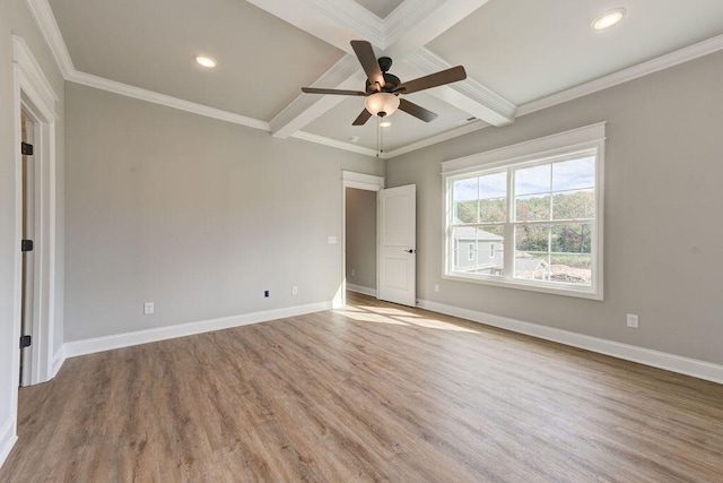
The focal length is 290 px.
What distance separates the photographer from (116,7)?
6.89 ft

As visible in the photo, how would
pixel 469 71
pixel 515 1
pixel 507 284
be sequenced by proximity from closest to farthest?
pixel 515 1 < pixel 469 71 < pixel 507 284

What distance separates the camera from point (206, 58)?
2.69m

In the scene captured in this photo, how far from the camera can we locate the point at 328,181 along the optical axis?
4.95 meters

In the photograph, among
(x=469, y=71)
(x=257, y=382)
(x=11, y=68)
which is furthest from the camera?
(x=469, y=71)

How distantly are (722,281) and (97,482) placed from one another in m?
4.57

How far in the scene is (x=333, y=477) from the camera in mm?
1494

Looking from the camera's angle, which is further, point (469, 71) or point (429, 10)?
point (469, 71)

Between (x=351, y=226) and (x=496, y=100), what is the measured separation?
408 cm

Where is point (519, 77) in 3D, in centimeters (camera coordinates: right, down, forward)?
(163, -169, 304)

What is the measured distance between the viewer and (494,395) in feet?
7.50

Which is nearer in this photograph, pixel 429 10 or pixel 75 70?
pixel 429 10

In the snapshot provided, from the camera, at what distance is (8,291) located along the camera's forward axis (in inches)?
65.4

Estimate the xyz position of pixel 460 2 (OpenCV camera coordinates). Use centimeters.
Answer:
(63, -152, 187)

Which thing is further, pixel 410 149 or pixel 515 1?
pixel 410 149

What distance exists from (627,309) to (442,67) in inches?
119

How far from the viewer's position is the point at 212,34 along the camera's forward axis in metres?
2.38

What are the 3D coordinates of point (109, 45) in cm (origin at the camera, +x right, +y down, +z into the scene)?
(-217, -168, 252)

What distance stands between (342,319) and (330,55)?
3.28 meters

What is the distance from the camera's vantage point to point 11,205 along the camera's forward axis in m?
1.70

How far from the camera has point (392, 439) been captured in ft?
5.82

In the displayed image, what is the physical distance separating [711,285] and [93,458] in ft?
15.3

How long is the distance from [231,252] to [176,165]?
1.24m
